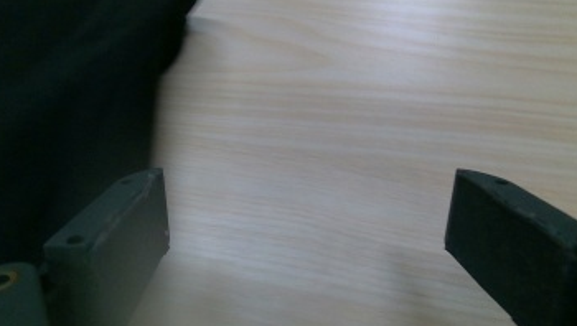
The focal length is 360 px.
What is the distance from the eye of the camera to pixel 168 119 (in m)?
0.15

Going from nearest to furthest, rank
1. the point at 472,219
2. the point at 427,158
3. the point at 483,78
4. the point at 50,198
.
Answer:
the point at 472,219, the point at 50,198, the point at 427,158, the point at 483,78

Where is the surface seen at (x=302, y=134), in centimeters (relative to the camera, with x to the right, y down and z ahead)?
(0.6, -1.2, 14.8)

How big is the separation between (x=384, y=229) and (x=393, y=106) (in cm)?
5.7

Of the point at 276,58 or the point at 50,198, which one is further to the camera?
the point at 276,58

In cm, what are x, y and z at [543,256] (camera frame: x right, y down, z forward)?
(4.7, 1.7, 6.8)

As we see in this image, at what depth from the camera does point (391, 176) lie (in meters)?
0.14

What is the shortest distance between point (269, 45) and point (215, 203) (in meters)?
0.09

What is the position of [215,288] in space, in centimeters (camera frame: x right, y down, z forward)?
(-2.4, 4.2, 11.7)

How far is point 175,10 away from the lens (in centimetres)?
17.5

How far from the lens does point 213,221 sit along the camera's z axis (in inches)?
5.09

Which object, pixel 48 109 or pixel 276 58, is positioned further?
pixel 276 58

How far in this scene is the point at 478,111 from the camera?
154mm

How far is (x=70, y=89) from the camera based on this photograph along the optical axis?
139mm

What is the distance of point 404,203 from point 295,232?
0.137ft

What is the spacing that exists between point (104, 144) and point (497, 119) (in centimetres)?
15.7

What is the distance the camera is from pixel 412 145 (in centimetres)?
14.6

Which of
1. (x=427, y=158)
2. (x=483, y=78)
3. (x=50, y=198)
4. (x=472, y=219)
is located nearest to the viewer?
(x=472, y=219)

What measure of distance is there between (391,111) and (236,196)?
75mm

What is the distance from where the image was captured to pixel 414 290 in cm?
11.7

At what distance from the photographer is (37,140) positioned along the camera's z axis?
0.12 metres

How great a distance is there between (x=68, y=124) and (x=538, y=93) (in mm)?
194

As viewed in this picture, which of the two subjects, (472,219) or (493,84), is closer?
(472,219)
